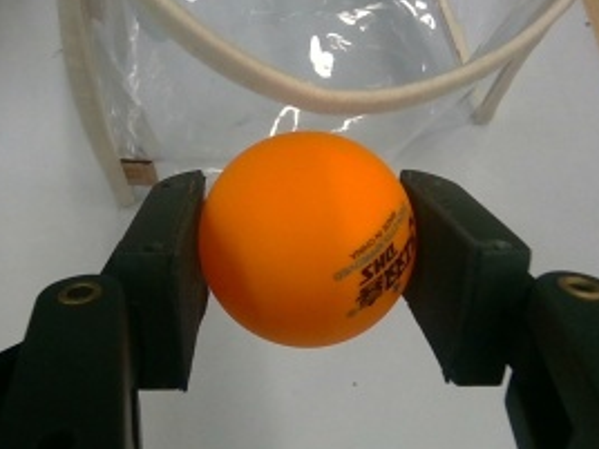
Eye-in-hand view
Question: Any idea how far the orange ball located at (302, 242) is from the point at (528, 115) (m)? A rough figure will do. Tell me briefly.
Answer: Roughly 0.29 m in a straight line.

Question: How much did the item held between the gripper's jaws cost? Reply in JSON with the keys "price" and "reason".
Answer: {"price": null, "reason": "The photo can't show what the item cost."}

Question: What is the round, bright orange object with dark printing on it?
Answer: It is an orange ball that looks like a table tennis ball.

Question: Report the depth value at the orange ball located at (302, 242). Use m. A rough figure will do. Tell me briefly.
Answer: 0.09 m or so.

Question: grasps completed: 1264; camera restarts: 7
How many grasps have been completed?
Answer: A total of 1264 grasps have been completed.

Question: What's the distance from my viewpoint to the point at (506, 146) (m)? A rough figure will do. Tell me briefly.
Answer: Looks like 0.32 m.

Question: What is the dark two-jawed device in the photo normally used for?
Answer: It is normally used for gripping and holding objects.

